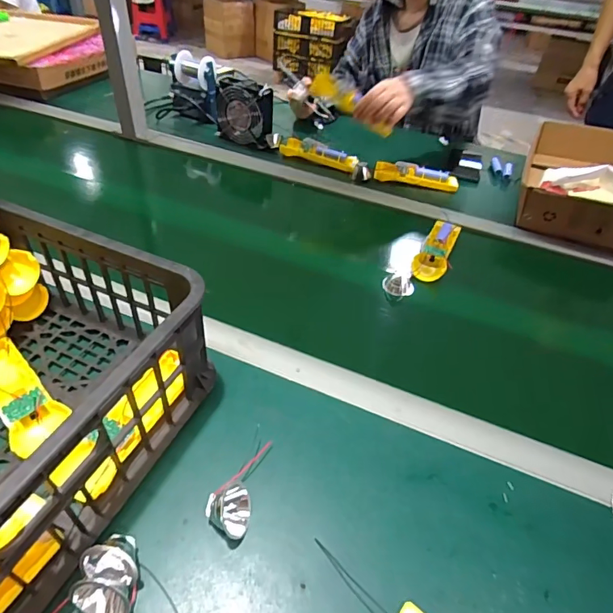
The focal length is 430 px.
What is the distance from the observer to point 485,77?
0.87m

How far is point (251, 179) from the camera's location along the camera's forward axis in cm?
104.0

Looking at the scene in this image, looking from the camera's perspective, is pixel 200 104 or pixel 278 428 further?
pixel 200 104

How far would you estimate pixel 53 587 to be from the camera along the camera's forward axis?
33.1cm

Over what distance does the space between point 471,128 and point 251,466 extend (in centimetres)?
105.8

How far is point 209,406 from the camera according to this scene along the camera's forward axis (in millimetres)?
462

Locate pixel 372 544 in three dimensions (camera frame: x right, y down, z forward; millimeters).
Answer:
(57, 206, 377)

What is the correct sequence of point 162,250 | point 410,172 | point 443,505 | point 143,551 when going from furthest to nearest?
point 162,250, point 410,172, point 443,505, point 143,551

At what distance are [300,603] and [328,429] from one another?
152 millimetres

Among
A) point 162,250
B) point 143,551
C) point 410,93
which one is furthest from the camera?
point 162,250

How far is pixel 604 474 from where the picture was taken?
436mm

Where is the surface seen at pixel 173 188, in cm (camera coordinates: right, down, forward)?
(-32.4, -28.9, 106.3)

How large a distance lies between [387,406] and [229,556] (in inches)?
8.59

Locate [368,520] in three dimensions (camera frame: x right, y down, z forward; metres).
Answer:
(0.056, 0.192, 0.391)

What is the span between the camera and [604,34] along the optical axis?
4.068 ft

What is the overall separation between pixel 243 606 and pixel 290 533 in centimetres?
6.5

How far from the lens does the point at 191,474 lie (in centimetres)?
41.1

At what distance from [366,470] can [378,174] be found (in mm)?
620

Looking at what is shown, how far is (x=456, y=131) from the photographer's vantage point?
1117 millimetres

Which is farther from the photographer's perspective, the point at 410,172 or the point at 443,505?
the point at 410,172

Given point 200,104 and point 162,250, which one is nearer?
point 200,104

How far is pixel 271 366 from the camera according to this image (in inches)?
20.03

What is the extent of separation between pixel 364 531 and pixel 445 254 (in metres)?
0.43
